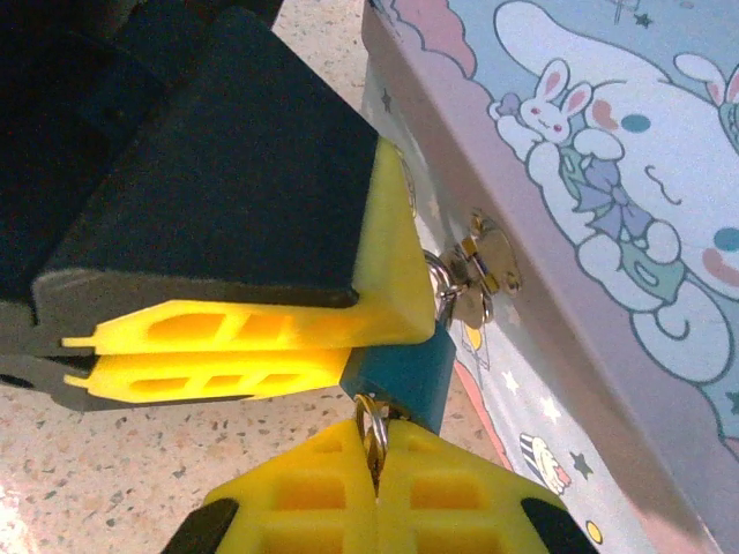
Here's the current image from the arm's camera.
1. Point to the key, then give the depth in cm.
(372, 433), 8.4 centimeters
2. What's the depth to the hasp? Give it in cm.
Around 11.0 centimeters
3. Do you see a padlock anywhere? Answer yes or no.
Yes
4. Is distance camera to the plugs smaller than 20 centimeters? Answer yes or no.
Not visible
